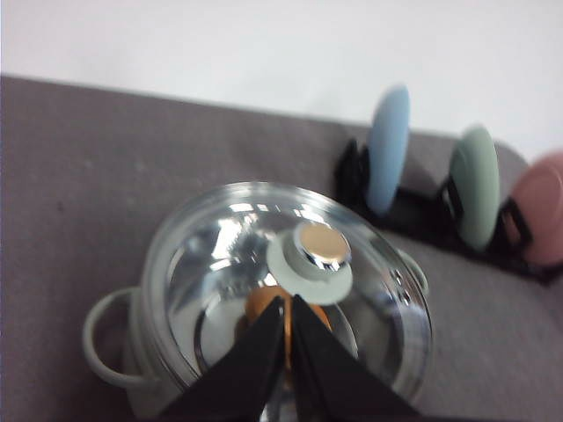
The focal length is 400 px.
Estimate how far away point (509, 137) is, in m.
1.153
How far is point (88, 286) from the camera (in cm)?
42.3
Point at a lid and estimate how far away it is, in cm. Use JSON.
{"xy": [243, 237], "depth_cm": 40.7}
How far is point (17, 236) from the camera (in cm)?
43.7
